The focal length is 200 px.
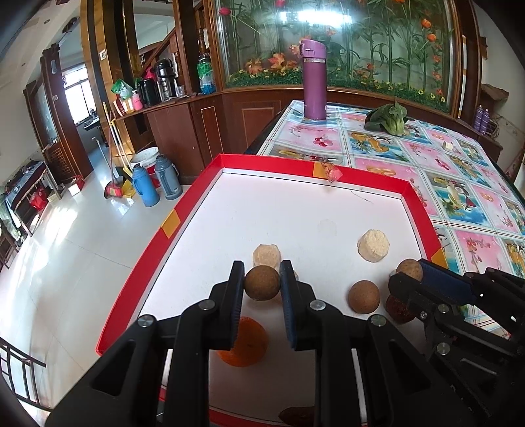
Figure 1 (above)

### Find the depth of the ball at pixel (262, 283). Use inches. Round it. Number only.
4

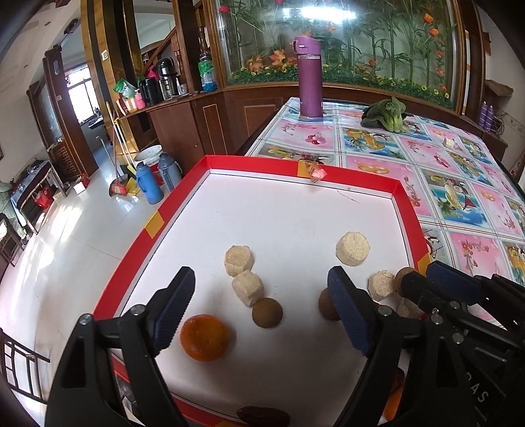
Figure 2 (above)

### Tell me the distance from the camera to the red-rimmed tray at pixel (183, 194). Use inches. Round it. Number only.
9

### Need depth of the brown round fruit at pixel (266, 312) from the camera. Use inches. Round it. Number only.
5

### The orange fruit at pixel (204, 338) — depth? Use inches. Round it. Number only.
4

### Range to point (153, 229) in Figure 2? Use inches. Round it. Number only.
7

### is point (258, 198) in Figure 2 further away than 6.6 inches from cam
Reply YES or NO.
YES

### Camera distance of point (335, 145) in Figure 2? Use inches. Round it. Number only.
13

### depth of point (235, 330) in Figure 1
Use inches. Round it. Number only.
3

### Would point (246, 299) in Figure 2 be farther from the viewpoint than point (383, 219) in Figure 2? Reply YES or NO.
NO

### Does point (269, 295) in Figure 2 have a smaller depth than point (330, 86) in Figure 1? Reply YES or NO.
YES

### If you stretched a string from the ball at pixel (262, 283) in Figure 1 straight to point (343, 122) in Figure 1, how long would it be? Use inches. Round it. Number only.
20

